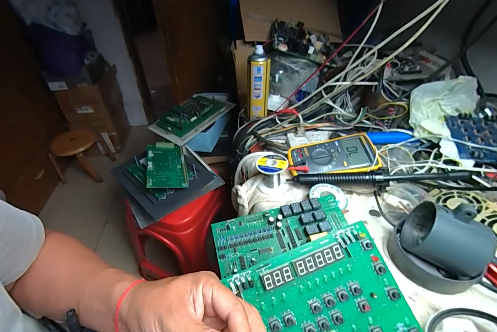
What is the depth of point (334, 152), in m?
0.526
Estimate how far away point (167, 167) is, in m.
0.776
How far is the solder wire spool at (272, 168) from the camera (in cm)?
52.6
